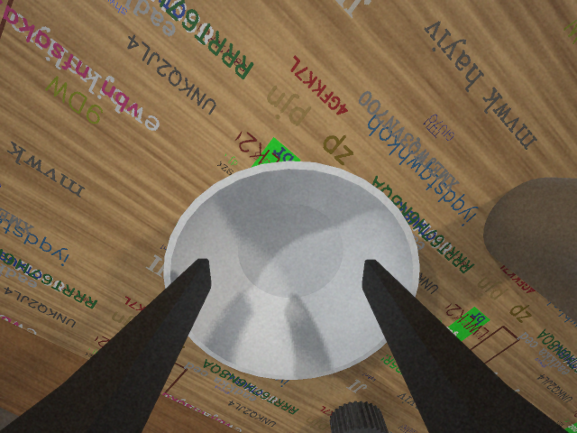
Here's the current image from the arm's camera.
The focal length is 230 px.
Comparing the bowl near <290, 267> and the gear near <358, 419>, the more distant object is the gear.
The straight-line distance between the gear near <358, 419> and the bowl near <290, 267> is 5.6 in.
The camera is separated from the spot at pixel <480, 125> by 4.8 in.
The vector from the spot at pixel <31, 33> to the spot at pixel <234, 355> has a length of 7.3 in.
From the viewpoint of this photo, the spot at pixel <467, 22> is 4.2 in away.
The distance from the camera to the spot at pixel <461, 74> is 4.5 in.
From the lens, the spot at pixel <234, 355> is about 5.0 in away.
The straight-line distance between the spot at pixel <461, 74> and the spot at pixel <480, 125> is 1.1 in.
